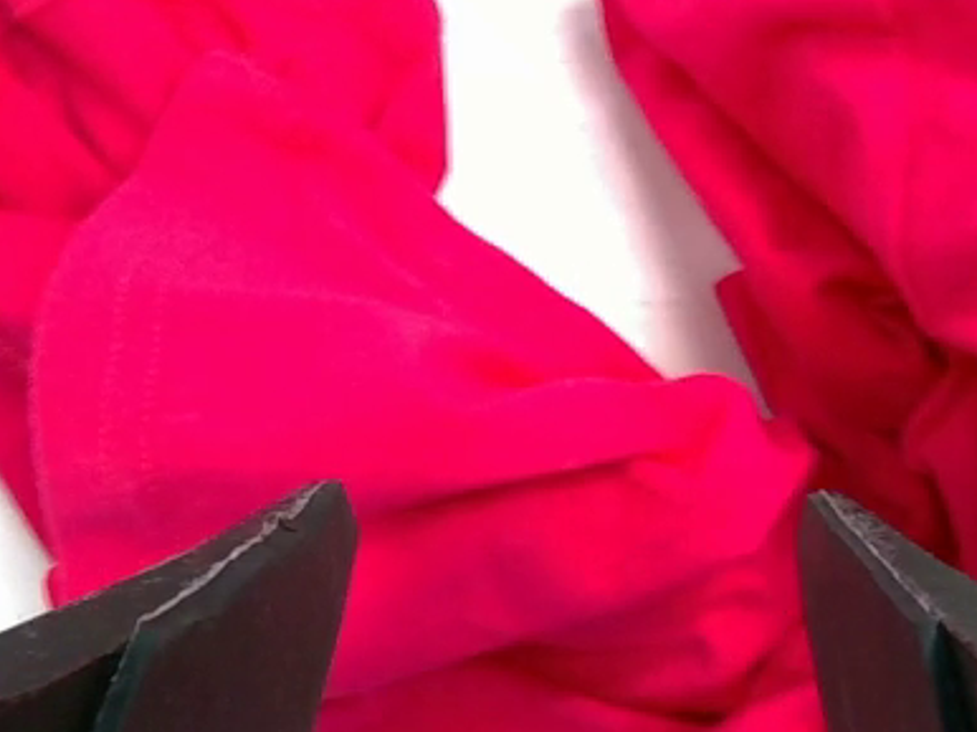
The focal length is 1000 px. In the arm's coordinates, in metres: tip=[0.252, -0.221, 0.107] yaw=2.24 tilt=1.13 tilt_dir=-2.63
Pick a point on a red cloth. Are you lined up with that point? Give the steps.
Red cloth: pixel (145, 216)
Going straight down, the gripper lands at: (511, 531)
Offset right in the picture ≈ -0.072 m
Offset up in the picture ≈ 0.062 m
Picture right, in the arm's axes = (cos(yaw), sin(yaw)) = (cos(2.24), sin(2.24)) = (-0.620, 0.784)
Picture up, in the arm's axes = (-sin(yaw), cos(yaw)) = (-0.784, -0.620)
Move = offset right × picture right + offset up × picture up = -0.072 × (-0.620, 0.784) + 0.062 × (-0.784, -0.620) = (-0.004, -0.095) m
Target = tip + move = (0.252, -0.221) + (-0.004, -0.095) = (0.248, -0.316) m
Distance to move = √((-0.004)² + (-0.095)²) = 0.095 m
Lined up (within 0.02 m)? 0.095 ≥ 0.02, so no
